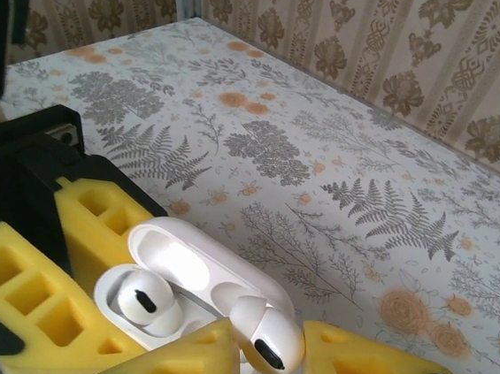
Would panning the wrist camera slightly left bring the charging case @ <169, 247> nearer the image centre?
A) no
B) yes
B
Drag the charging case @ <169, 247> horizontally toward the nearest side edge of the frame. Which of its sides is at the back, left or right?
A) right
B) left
A
